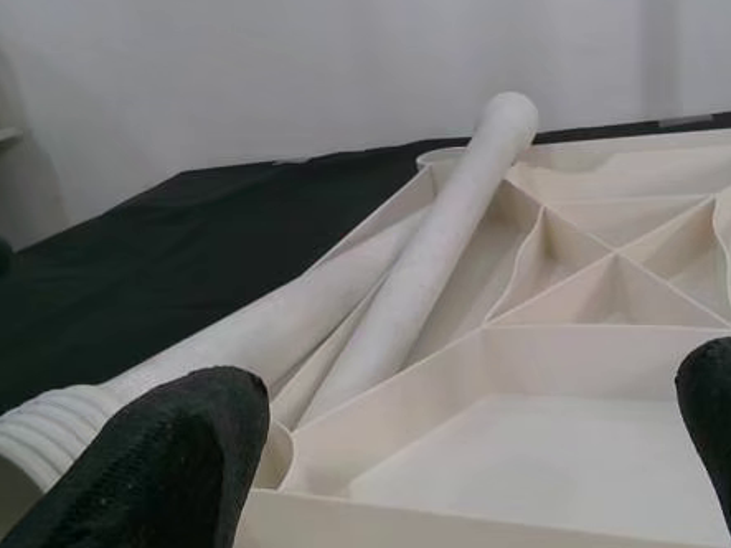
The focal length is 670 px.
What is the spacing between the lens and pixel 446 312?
1.109 ft

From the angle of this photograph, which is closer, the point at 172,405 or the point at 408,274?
the point at 172,405

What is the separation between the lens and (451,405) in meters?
0.260

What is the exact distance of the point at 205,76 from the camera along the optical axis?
85.7cm

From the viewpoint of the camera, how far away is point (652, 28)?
65.6 centimetres

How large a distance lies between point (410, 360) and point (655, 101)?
51.9 cm

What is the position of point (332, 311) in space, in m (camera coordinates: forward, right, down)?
(0.326, -0.015, 0.018)

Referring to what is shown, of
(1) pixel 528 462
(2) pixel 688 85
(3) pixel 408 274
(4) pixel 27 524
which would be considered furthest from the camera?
(2) pixel 688 85

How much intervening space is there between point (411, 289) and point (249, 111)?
0.590 m

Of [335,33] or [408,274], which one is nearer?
[408,274]

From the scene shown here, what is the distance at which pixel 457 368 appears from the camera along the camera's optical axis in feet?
0.860

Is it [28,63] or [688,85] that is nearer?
[688,85]

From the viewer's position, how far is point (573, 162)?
48.0 cm

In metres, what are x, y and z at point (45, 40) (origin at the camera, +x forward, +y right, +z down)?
(0.893, -0.402, -0.294)

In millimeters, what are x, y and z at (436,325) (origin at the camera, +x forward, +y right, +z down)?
(329, 36, 26)

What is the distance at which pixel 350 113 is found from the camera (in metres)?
0.829

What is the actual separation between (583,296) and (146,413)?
25.2 centimetres

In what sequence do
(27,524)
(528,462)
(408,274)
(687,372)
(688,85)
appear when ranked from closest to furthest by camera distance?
(27,524) → (687,372) → (528,462) → (408,274) → (688,85)

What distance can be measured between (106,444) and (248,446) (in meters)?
0.023

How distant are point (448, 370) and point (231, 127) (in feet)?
2.234

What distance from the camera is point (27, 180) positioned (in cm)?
99.0

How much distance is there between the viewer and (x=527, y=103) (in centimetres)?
50.2

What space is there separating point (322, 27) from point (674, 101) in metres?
0.405
